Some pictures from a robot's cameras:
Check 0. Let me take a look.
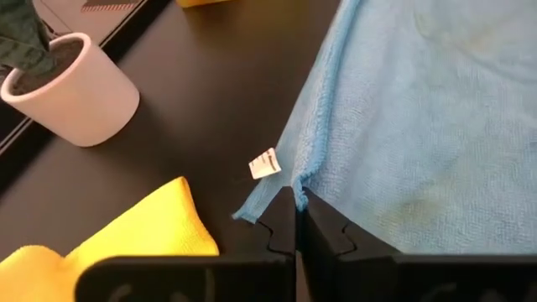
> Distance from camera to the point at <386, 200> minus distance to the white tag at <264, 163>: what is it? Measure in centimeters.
-4.7 cm
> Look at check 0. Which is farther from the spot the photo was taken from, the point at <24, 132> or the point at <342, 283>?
the point at <24, 132>
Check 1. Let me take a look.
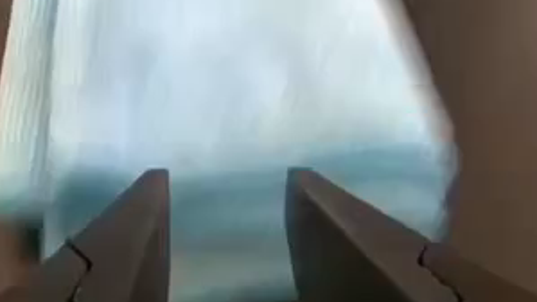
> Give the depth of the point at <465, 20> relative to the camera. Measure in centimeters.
19.7 cm
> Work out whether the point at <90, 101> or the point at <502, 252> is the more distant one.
the point at <502, 252>
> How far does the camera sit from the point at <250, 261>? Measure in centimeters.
13.4 cm
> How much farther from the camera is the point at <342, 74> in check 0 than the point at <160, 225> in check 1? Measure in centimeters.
11.6 cm
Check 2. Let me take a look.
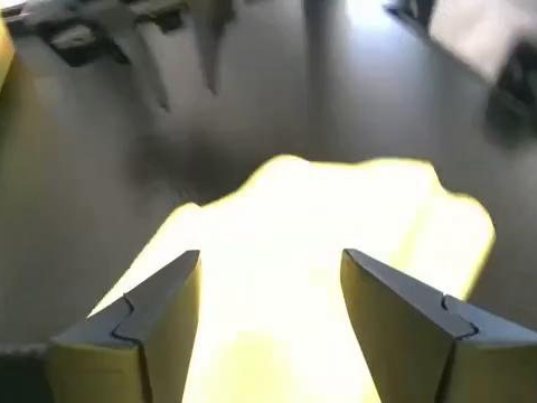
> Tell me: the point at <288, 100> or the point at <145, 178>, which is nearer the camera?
the point at <145, 178>
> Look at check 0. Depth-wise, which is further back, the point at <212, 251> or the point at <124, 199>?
the point at <124, 199>
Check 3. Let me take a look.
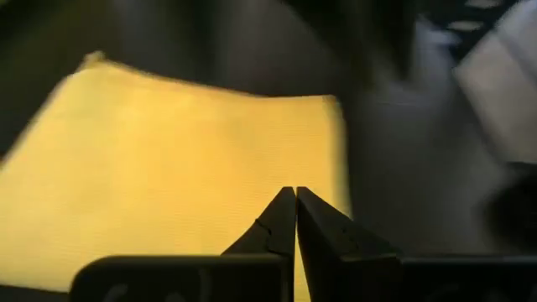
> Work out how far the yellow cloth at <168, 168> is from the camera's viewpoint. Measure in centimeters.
18.3 cm
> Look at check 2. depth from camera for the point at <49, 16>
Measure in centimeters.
24.5 cm
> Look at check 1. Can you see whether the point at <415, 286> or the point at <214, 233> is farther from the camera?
the point at <214, 233>
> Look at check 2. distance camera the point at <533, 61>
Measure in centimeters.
26.4 cm
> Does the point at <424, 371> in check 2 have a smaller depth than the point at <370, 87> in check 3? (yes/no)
yes
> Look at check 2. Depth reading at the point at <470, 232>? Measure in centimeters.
20.8 cm
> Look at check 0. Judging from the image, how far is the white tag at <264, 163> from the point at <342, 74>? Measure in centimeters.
8.9 cm
